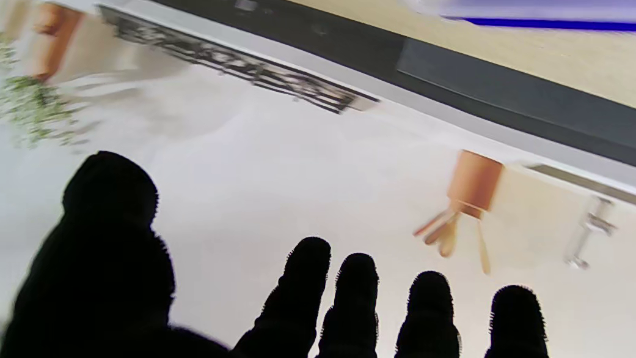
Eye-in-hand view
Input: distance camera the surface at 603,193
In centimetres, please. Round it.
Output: 44 centimetres
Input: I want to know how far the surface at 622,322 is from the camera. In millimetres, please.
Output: 435 millimetres
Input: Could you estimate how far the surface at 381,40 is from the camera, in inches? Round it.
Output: 19 inches
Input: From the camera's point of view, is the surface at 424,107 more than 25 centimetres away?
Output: yes
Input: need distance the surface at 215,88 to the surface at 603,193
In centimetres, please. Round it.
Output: 56 centimetres
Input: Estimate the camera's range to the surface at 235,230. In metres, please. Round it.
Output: 0.50 metres
